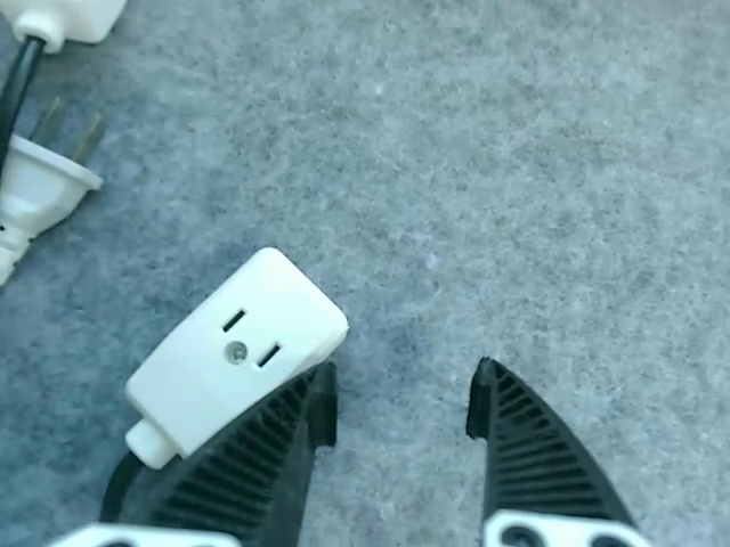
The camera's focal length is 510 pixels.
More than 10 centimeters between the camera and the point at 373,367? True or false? True
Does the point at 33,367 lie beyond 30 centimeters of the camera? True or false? False
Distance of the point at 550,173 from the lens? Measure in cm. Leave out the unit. 16.4
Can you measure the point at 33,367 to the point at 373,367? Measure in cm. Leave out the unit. 8.7
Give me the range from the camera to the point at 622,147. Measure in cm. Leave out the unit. 17.0
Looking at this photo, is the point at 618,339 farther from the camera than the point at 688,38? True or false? False
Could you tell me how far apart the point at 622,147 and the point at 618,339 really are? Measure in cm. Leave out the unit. 6.4
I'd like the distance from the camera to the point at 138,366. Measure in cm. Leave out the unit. 13.4
